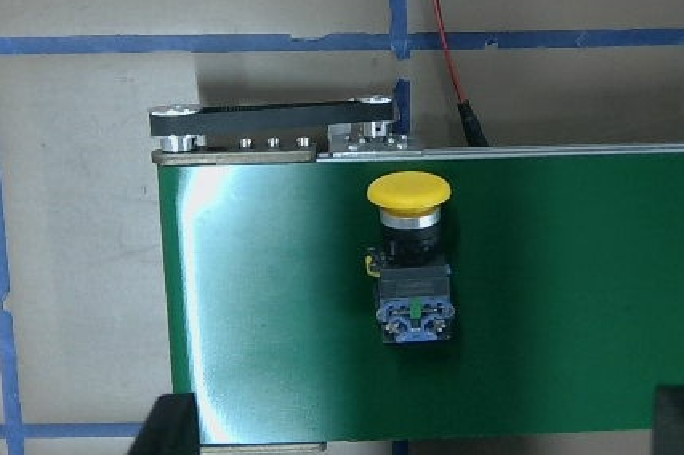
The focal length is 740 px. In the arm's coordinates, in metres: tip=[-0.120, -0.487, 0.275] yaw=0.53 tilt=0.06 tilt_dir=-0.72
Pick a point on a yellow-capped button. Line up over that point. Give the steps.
Yellow-capped button: at (406, 193)
Where the gripper would land: (379, 189)
Gap right in the image ≈ 0.013 m
Gap up in the image ≈ 0.000 m
Image right, in the arm's axes = (cos(yaw), sin(yaw)) = (cos(0.53), sin(0.53)) = (0.863, 0.506)
Image up, in the arm's axes = (-sin(yaw), cos(yaw)) = (-0.506, 0.863)
Move = gap right * image right + gap up * image up = 0.013 * (0.863, 0.506) + 0.000 * (-0.506, 0.863) = (0.011, 0.007) m
New position = tip + move = (-0.120, -0.487) + (0.011, 0.007) = (-0.109, -0.480) m
Distance to move = sqrt(0.011^2 + 0.007^2) = 0.013 m
Already lined up (within 0.02 m)? 0.013 < 0.02, so yes
